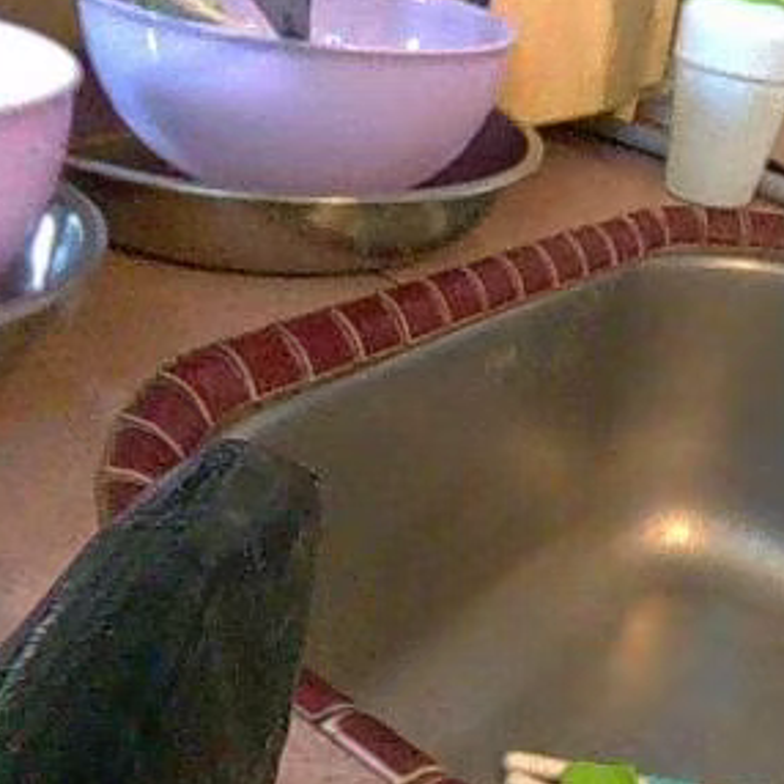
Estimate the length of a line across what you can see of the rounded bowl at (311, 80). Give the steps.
Actual size: about 12.1 cm
Edge pixels: (90, 62), (495, 96)
Size in the image = sqrt((495 - 90)^2 + (96 - 62)^2) = 406 px
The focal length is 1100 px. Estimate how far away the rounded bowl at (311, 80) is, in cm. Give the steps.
Depth = focal length * actual size / size in the image = 1100 * 12.1 / 406 = 32.8 cm
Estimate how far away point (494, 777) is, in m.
0.374
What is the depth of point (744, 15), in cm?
41.1
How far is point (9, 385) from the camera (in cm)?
24.5
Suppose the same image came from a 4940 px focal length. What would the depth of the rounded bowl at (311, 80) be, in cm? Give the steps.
Depth = focal length * actual size / size in the image = 4940 * 12.1 / 406 = 147.2 cm
